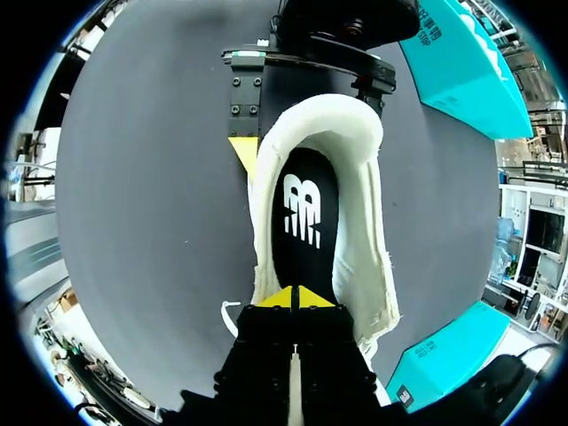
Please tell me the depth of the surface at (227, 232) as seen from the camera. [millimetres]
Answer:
173 millimeters
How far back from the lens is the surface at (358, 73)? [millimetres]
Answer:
100 millimeters
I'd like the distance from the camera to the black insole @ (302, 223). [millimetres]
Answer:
143 millimeters
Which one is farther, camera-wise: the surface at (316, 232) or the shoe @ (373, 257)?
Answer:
the surface at (316, 232)
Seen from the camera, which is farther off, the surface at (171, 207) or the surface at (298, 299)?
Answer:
the surface at (171, 207)
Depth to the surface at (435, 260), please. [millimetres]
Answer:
222 millimeters
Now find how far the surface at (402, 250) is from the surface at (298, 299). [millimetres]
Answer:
173 millimeters
